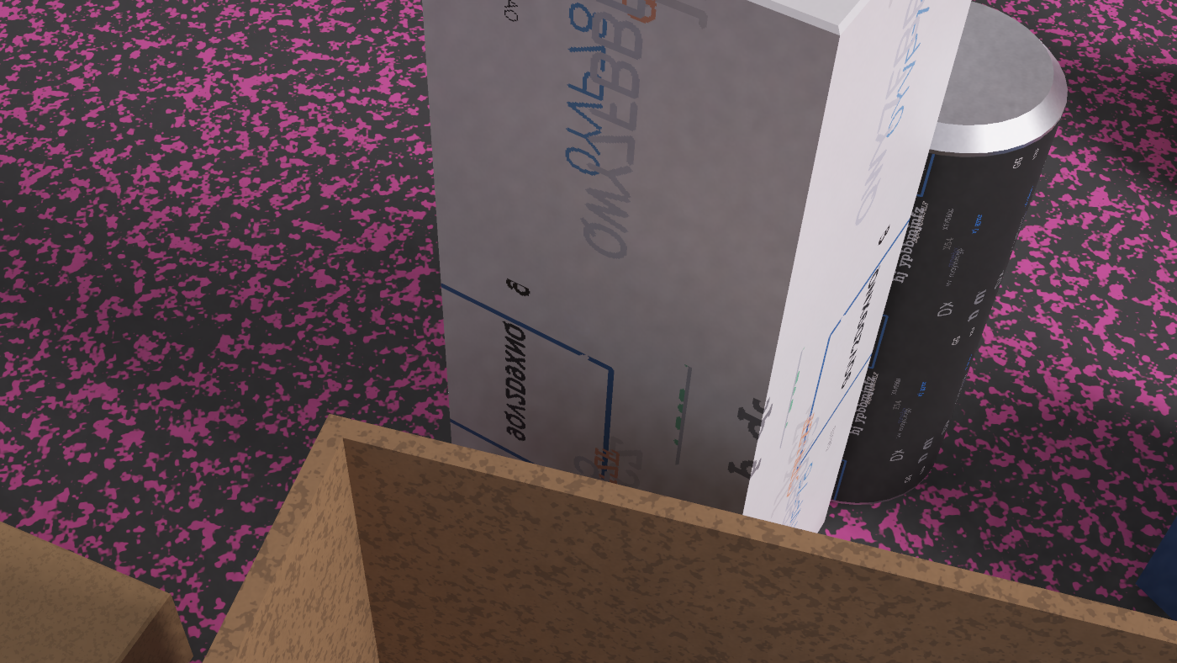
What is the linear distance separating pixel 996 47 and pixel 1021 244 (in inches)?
6.46

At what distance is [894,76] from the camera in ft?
0.745

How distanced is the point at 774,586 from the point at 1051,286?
0.780 ft

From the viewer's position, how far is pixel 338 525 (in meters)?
0.256

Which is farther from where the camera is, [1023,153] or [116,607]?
[116,607]

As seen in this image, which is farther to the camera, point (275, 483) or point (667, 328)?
point (275, 483)

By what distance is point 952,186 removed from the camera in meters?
0.294

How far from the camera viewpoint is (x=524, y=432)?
0.979ft

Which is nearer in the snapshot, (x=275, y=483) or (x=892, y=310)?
(x=892, y=310)

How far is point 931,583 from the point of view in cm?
23.1

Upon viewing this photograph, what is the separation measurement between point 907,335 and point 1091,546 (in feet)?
0.321

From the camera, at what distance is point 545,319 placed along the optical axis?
0.267 meters

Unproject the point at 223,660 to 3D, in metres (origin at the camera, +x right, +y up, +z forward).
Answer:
(-0.057, -0.051, 0.218)

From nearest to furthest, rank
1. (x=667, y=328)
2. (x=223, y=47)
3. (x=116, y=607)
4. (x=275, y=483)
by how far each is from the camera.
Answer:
(x=667, y=328) → (x=116, y=607) → (x=275, y=483) → (x=223, y=47)

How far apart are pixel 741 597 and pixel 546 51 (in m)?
0.101

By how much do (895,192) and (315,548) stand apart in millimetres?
127

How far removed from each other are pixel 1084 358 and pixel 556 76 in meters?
0.259

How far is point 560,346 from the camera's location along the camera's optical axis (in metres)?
0.270

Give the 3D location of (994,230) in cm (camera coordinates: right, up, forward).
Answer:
(8.9, 2.2, 30.8)

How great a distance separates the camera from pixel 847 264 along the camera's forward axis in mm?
258

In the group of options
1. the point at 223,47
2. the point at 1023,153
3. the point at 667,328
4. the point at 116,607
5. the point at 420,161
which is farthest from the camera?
the point at 223,47

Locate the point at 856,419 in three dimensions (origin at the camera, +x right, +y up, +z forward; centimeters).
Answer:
(6.8, -2.2, 35.5)

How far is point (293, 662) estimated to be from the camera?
24.8cm
